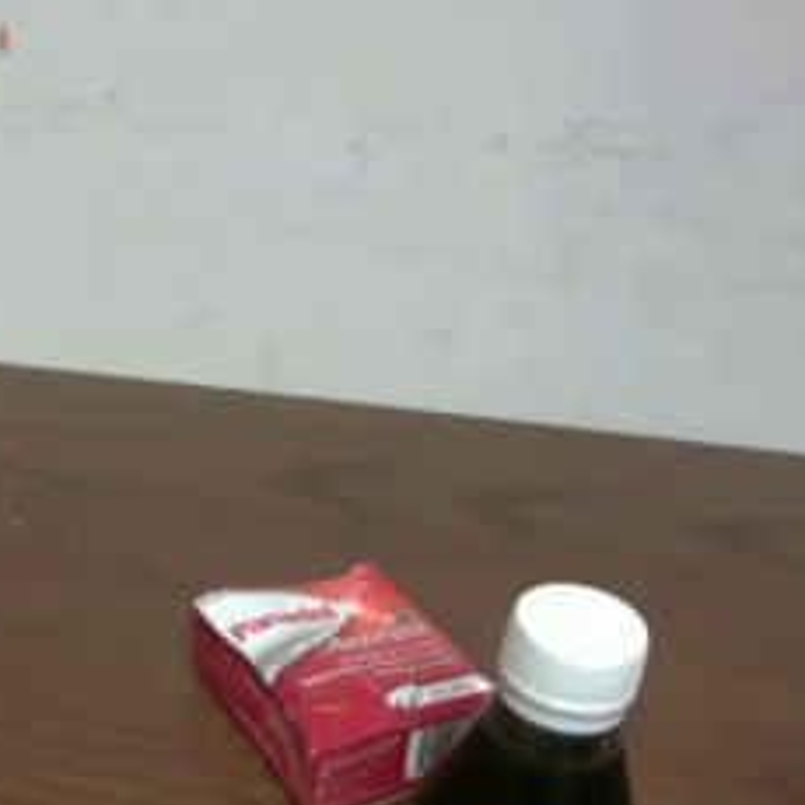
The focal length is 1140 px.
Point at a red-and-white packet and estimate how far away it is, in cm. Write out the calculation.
Position in the image: (334, 670)
Endpoints: (248, 736), (417, 612)
Size in the image = sqrt((417 - 248)^2 + (736 - 612)^2) = 210 px
Real size: about 7.1 cm
Distance = focal length * real size / size in the image = 1140 * 7.1 / 210 = 38.5 cm
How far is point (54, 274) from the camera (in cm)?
59.7
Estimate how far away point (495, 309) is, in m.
0.575
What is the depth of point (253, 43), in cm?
52.3
